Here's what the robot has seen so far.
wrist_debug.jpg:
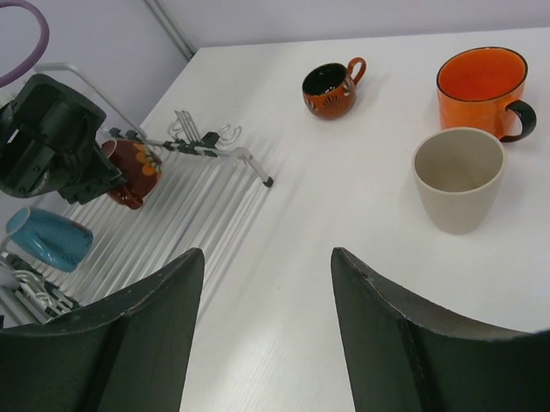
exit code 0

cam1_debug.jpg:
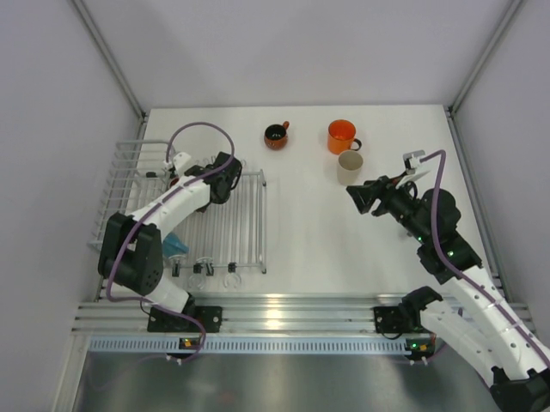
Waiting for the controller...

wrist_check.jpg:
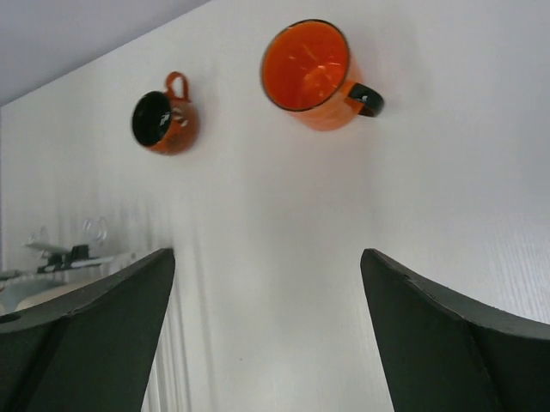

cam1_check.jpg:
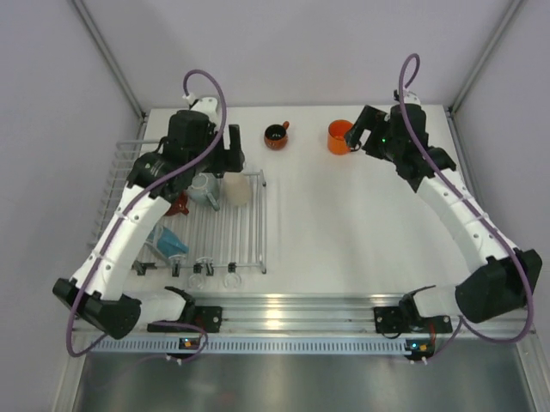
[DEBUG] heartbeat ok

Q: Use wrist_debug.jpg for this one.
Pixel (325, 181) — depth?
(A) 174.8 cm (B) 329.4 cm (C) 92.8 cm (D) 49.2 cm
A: D
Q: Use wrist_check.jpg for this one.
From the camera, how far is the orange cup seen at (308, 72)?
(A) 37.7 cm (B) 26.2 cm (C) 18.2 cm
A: A
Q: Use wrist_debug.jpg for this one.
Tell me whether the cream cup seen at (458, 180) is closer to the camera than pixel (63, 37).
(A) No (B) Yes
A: B
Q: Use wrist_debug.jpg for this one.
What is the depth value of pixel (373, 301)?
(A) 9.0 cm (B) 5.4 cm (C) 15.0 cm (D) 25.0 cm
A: A
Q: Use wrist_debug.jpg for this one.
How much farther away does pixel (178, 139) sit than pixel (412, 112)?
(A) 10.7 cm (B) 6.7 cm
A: A
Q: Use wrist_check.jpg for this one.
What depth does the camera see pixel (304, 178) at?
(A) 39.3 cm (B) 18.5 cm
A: A
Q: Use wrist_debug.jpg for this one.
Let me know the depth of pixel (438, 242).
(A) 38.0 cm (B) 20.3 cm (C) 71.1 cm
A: A
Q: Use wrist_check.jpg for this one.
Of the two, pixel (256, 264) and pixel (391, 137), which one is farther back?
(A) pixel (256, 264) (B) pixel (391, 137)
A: A
